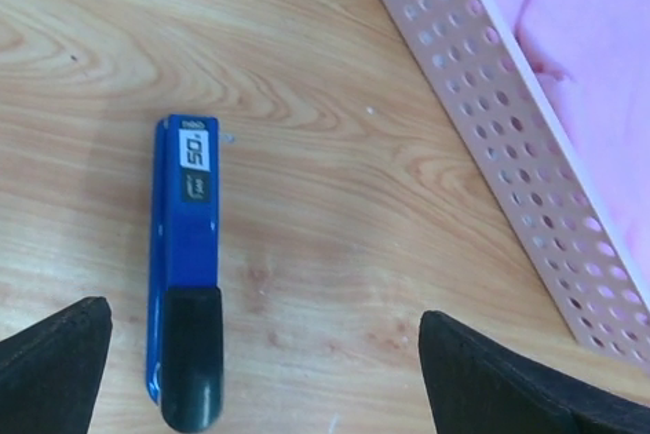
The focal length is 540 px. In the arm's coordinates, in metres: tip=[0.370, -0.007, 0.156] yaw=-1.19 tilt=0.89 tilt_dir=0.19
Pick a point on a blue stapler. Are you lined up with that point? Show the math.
Blue stapler: at (183, 342)
Where the gripper would land, going straight down: (216, 292)
Error right in the image ≈ -0.015 m
Error up in the image ≈ -0.022 m
Image right, in the arm's axes = (cos(yaw), sin(yaw)) = (cos(-1.19), sin(-1.19)) = (0.372, -0.928)
Image up, in the arm's axes = (-sin(yaw), cos(yaw)) = (0.928, 0.372)
Move = error right × image right + error up × image up = -0.015 × (0.372, -0.928) + (-0.022) × (0.928, 0.372) = (-0.026, 0.006) m
Goal = tip + move = (0.370, -0.007) + (-0.026, 0.006) = (0.344, -0.001) m
Length of the move = √((-0.026)² + 0.006²) = 0.027 m
Lined up (within 0.02 m)? 0.027 ≥ 0.02, so no
